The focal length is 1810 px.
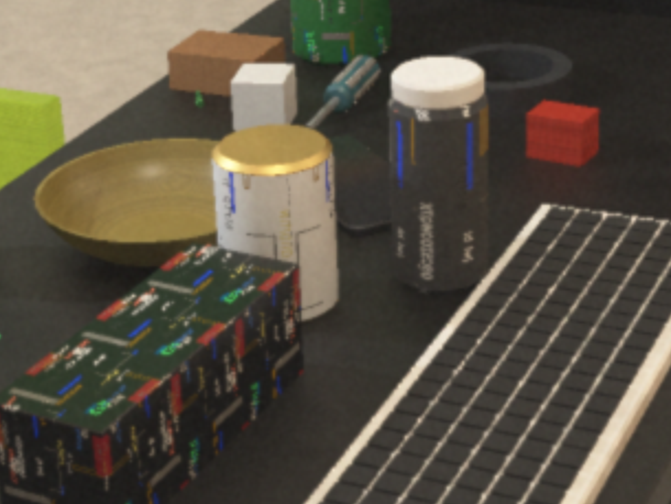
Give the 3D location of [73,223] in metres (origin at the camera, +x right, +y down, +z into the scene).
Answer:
(-0.182, -0.020, 1.251)

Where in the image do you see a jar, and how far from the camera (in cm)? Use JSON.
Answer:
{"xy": [438, 174], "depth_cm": 112.3}

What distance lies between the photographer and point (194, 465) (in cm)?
98.0

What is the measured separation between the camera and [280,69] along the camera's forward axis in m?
1.430

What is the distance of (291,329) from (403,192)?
0.135m

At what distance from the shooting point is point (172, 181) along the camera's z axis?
4.283 ft

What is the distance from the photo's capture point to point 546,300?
3.673ft

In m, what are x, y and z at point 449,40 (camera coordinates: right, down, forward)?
(0.098, -0.184, 1.594)

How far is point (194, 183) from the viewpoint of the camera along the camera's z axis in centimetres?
130.2

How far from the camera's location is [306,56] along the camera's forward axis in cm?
154.9

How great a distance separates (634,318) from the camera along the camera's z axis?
3.611 ft

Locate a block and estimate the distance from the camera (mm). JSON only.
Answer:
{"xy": [562, 133], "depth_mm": 1336}

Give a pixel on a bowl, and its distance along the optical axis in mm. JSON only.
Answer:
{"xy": [135, 201], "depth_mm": 1294}

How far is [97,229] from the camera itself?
4.136 feet

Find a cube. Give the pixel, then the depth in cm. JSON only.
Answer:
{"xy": [265, 95], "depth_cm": 141.0}
